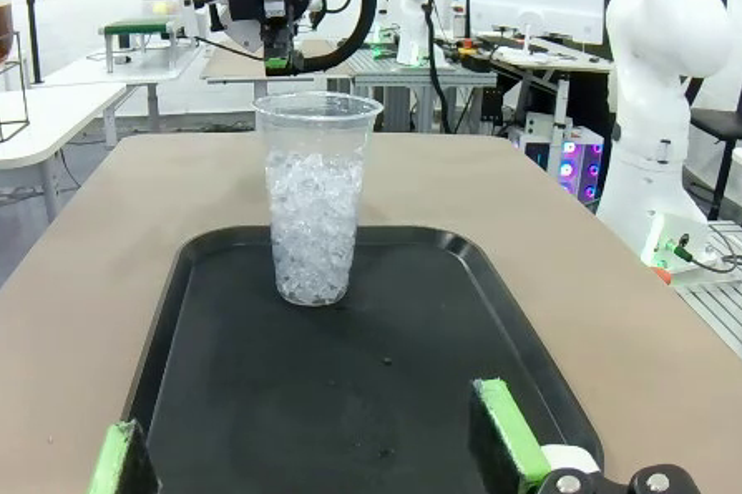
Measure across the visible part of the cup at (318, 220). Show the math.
Physical size ~ 16.3 cm
Edge pixels: (318, 92), (318, 305)
Size in pixels = 305 - 92 = 213 px
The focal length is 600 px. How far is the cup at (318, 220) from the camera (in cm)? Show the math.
Depth = focal length * physical size / size in pixels = 600 * 16.3 / 213 = 45.9 cm
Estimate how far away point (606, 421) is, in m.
0.328
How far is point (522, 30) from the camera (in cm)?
237.6
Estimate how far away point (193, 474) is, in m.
0.302
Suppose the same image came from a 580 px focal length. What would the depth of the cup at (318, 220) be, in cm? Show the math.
Depth = focal length * physical size / size in pixels = 580 * 16.3 / 213 = 44.4 cm
